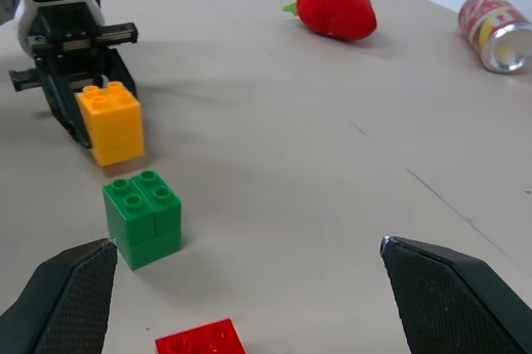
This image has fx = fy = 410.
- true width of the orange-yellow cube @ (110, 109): 0.035 m
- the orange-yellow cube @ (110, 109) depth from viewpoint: 0.244 m
